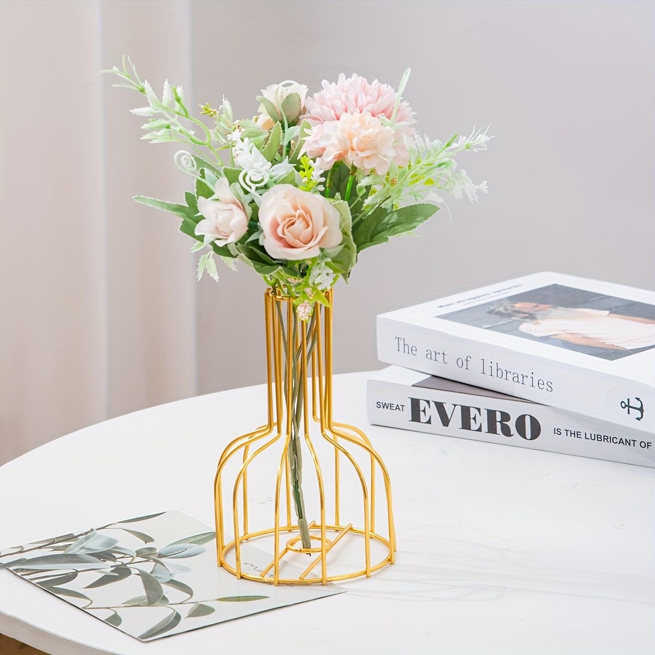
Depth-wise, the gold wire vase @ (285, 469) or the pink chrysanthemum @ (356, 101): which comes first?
The closer one is the pink chrysanthemum.
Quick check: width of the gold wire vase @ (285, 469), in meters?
Approximately 0.121 m.
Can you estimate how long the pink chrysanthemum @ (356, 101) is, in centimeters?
About 6.6 cm.
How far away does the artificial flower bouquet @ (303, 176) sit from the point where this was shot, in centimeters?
The camera is 91.3 cm from the artificial flower bouquet @ (303, 176).
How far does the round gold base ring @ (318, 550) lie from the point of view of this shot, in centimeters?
Close to 102.9 cm.
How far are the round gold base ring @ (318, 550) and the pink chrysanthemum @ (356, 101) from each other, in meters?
Approximately 0.330 m.
